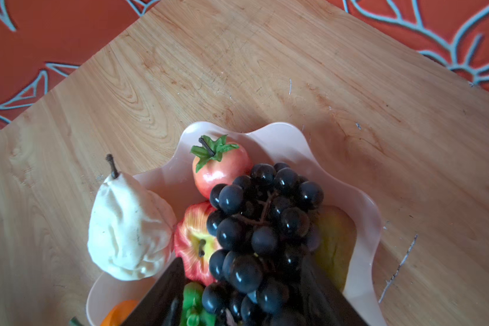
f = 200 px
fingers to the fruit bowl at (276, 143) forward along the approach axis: 12.9 centimetres
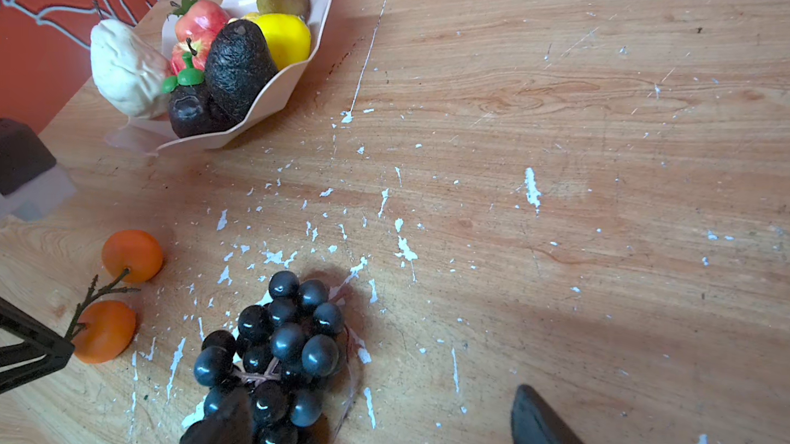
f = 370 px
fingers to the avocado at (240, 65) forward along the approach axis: 23.3 centimetres
